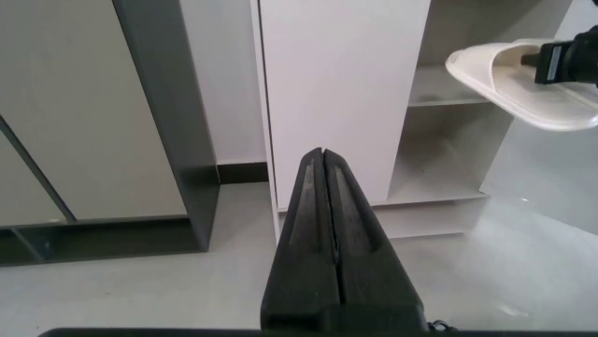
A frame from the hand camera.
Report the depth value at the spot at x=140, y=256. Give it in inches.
around 28.6 inches
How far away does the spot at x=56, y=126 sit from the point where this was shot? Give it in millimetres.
around 508 millimetres
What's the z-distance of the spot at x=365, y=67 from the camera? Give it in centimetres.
around 49.0 centimetres
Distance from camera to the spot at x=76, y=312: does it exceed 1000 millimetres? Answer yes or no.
no
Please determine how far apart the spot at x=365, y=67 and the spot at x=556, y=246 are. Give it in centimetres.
around 68.7 centimetres
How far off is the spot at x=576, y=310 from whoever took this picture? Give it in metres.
around 0.621 metres
